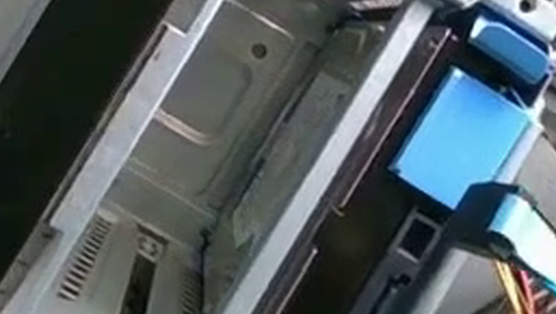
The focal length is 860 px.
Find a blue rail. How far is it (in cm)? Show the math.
Position in the image: (468, 137)
Endpoints: (434, 200), (497, 94)
Span in the image = √((497 - 434)² + (200 - 94)²) = 123 px
Physical span ≈ 2.6 cm
Distance from the camera = focal length · physical span / span in the image = 860 · 2.6 / 123 = 18.2 cm
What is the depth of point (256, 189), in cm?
28.6
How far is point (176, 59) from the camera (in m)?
0.17
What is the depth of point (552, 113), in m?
0.34
